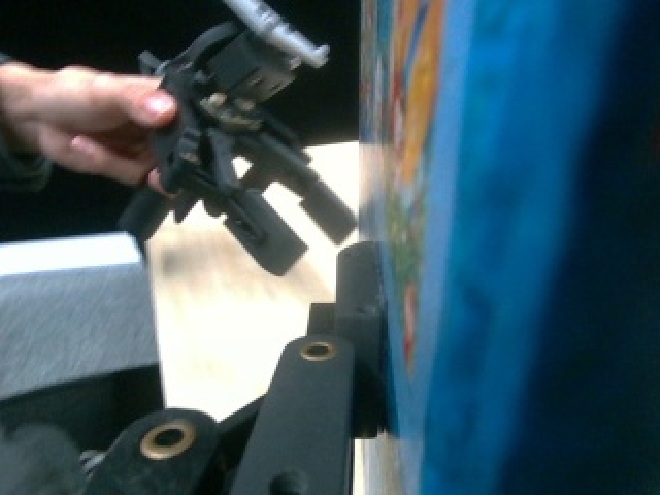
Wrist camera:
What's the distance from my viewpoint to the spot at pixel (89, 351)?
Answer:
around 120.7 cm
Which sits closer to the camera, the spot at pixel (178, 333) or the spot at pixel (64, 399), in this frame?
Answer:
the spot at pixel (178, 333)
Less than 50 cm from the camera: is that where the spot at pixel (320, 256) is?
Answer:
yep
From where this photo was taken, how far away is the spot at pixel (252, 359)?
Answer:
around 25.3 cm
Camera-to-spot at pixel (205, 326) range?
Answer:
around 27.6 cm
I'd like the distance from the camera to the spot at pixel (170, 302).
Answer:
around 29.6 cm
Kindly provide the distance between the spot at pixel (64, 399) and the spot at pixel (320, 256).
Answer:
around 28.4 cm
